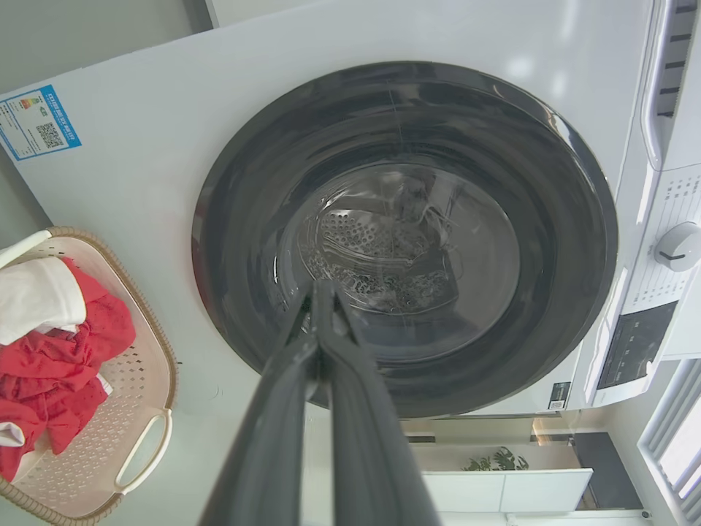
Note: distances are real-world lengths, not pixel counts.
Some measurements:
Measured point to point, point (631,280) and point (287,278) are 41.8 centimeters apart.
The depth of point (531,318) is 44.5 centimeters.
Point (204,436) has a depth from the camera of 76.0 centimeters.
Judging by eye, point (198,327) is 53.3 centimeters from the camera.
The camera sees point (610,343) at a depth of 49.2 centimeters.
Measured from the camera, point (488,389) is 51.1 centimeters away.
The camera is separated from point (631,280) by 44.1 centimeters.
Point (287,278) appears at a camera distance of 48.2 centimeters.
